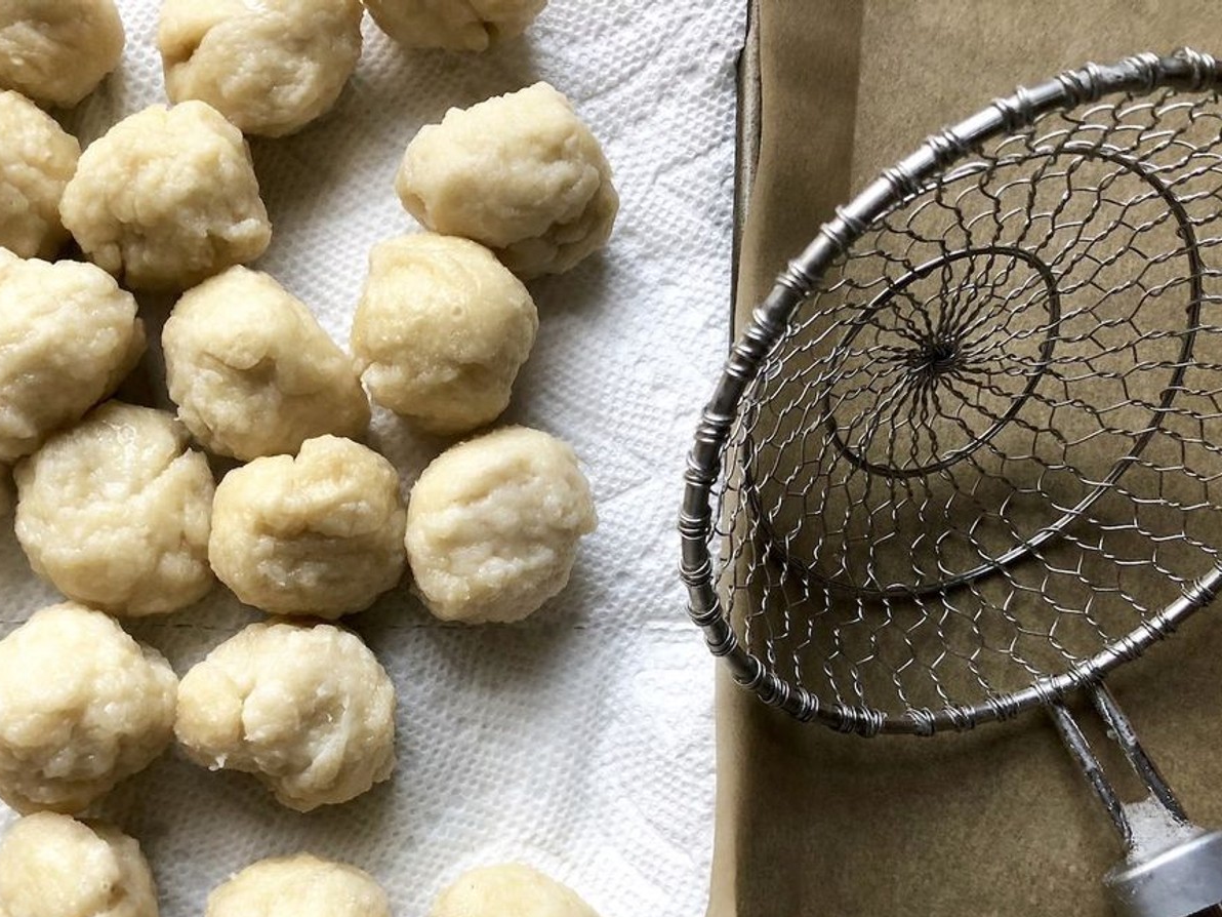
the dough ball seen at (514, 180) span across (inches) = 1.7
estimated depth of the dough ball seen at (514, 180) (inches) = 15.0
